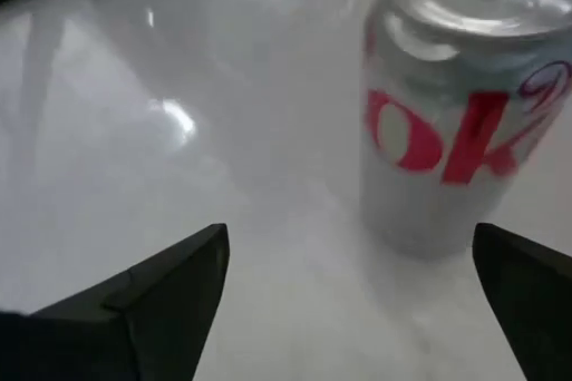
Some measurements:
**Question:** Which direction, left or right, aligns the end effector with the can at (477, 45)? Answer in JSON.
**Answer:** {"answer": "right"}

